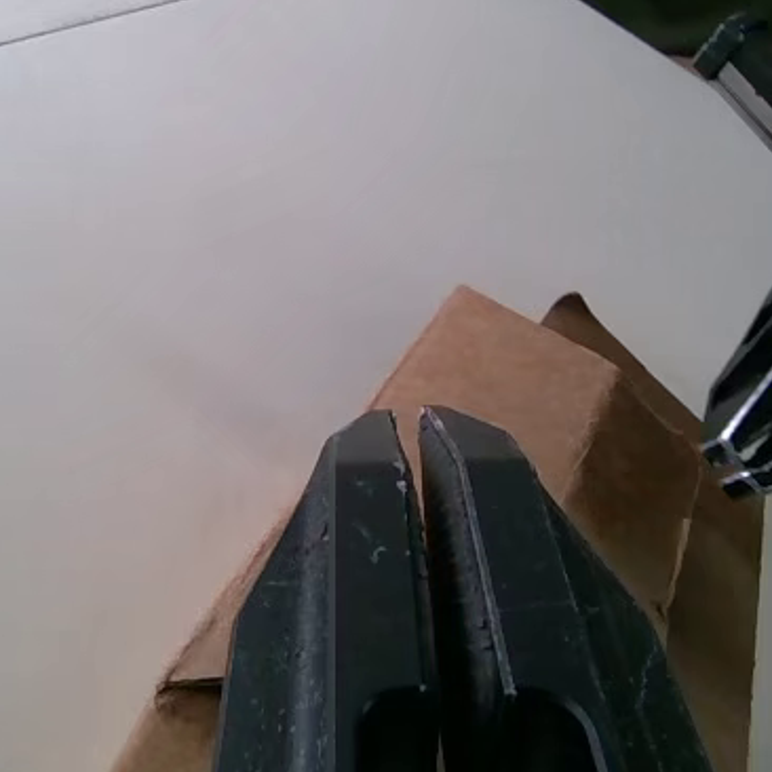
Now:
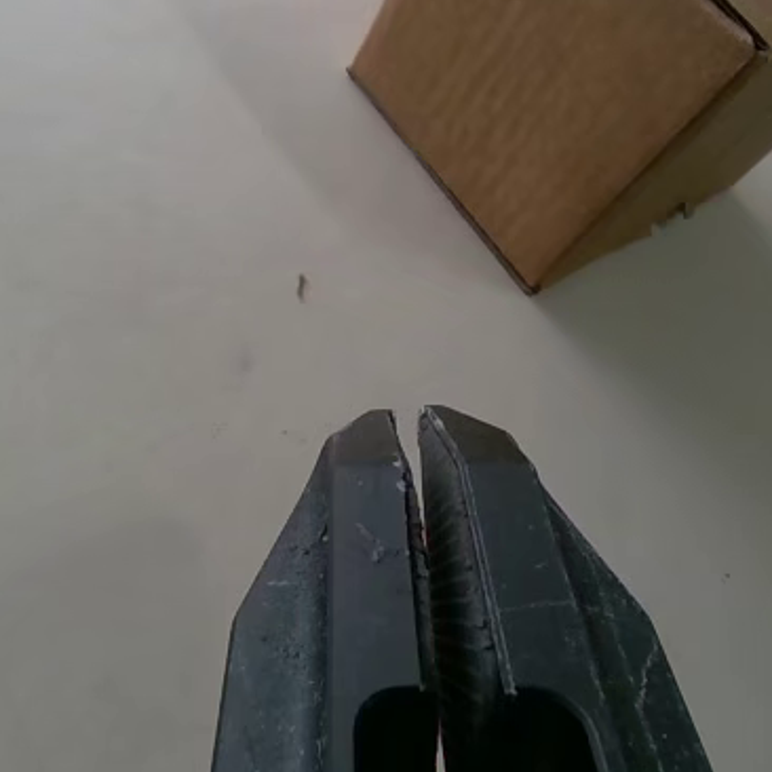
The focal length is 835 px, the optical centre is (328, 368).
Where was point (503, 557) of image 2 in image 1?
on the gripper
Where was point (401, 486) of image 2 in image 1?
on the gripper
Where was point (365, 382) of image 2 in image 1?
out of view
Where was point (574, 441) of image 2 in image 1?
out of view
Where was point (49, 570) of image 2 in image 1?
out of view
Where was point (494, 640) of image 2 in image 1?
on the gripper
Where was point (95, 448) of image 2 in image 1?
out of view
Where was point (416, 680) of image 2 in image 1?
on the gripper
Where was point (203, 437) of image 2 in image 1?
out of view
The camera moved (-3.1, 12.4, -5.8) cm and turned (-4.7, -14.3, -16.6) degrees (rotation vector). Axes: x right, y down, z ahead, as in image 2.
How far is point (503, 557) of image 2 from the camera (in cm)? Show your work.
Match in image 1: it moves with the camera, so can't triangulate
Depth by eye ≈ 6.8 cm
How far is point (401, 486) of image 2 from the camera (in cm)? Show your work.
Match in image 1: it moves with the camera, so can't triangulate
Depth by eye ≈ 7.8 cm
